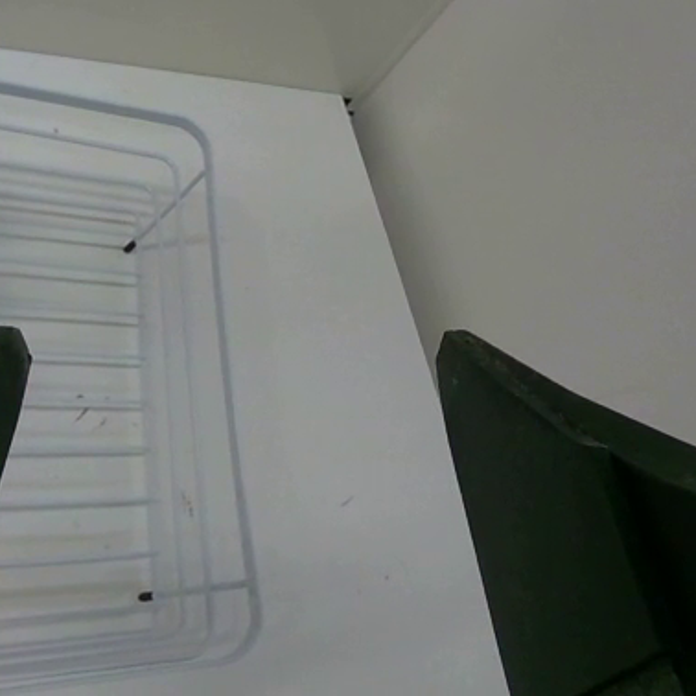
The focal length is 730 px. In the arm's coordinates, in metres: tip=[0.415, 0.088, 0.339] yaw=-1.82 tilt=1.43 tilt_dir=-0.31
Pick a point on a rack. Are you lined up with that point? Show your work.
Rack: at (59, 220)
Spot straight below the gripper: (24, 563)
Gap right in the image: about -0.013 m, after correcting for the viewing angle (in raw pixels, the point is right of the landing spot)
Gap up in the image: about 0.227 m
Image right, in the arm's axes = (cos(yaw), sin(yaw)) = (cos(-1.82), sin(-1.82)) = (-0.247, -0.969)
Image up, in the arm's axes = (-sin(yaw), cos(yaw)) = (0.969, -0.247)
Move = gap right * image right + gap up * image up = -0.013 * (-0.247, -0.969) + 0.227 * (0.969, -0.247) = (0.223, -0.043) m
New position = tip + move = (0.415, 0.088) + (0.223, -0.043) = (0.638, 0.045) m
Length of the move = sqrt(0.223^2 + (-0.043)^2) = 0.227 m
Lined up (within 0.02 m)? 0.227 >= 0.02, so no
